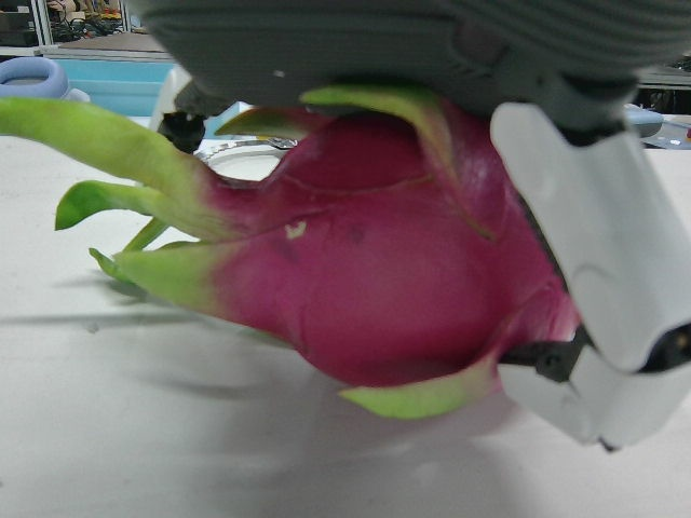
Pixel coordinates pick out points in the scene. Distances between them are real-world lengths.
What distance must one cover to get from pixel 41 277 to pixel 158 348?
0.296 ft

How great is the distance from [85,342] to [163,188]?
0.095m

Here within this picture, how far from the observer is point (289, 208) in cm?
12.8

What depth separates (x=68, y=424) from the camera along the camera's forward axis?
0.527 feet

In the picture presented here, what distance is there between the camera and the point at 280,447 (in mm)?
156

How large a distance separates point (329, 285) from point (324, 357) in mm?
23

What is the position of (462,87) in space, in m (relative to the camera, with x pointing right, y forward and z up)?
(0.021, 0.089, 0.030)

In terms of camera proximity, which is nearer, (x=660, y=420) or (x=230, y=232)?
(x=660, y=420)

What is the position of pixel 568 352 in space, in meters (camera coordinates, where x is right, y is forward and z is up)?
(0.044, 0.098, -0.019)

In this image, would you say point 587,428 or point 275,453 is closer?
point 587,428

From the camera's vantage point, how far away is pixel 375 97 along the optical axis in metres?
0.090

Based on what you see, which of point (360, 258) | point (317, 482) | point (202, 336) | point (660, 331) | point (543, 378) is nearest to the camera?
point (660, 331)

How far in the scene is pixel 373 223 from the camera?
4.65 inches

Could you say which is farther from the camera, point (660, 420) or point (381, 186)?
point (381, 186)

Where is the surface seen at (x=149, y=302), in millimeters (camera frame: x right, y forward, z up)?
(-90, 227, -21)

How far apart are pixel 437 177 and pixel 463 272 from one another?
2.5 cm

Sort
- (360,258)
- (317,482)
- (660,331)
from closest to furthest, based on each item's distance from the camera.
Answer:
1. (660,331)
2. (360,258)
3. (317,482)

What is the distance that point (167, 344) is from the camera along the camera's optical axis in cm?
20.0

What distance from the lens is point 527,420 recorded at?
0.171 metres

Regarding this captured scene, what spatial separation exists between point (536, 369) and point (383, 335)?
39 millimetres

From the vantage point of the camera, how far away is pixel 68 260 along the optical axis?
25.8 cm

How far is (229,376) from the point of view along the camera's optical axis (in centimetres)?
18.4
